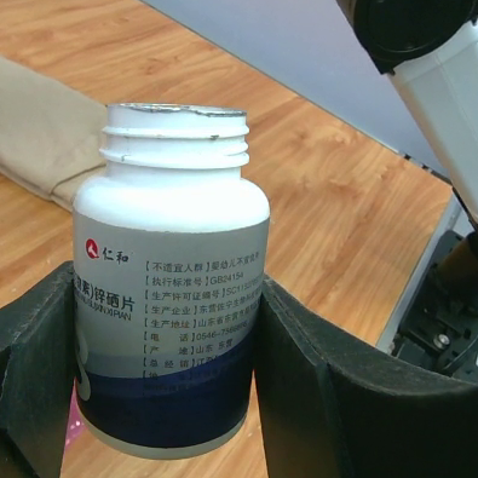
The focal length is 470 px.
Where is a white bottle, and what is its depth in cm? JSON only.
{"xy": [171, 230], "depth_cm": 10.0}
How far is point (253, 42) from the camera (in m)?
0.842
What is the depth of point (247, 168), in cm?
56.3
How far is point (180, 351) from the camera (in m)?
0.108
